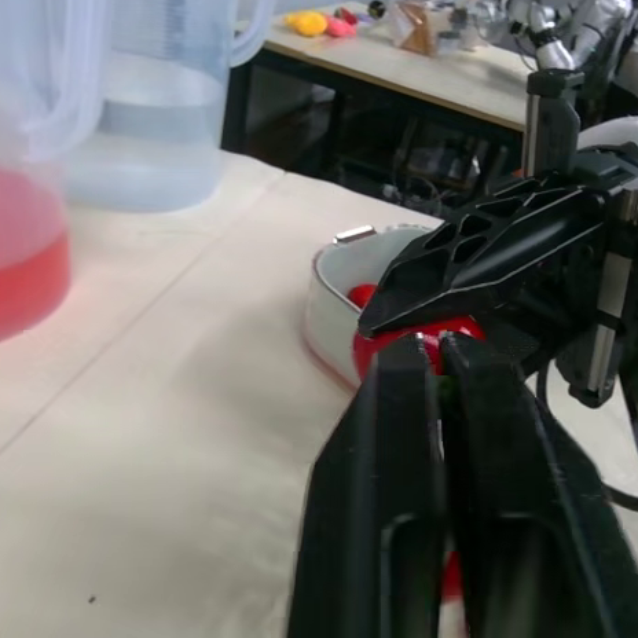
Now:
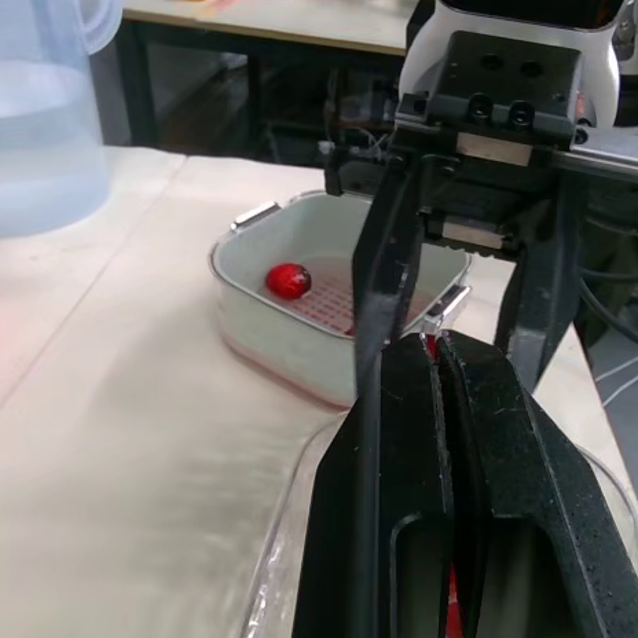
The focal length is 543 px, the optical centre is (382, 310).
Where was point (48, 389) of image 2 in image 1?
[141, 352]
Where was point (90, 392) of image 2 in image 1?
[177, 362]
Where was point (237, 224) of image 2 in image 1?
[338, 239]
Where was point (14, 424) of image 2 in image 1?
[108, 375]
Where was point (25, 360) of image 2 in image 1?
[123, 322]
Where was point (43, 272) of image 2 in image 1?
[147, 248]
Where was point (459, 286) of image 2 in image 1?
hidden
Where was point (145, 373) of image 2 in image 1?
[227, 356]
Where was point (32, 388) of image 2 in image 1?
[127, 348]
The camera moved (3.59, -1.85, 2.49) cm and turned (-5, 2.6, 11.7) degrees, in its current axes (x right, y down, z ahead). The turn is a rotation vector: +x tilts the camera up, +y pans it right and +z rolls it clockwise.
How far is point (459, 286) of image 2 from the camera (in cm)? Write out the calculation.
Match in image 1: hidden, so can't triangulate
Depth ≈ 34.8 cm
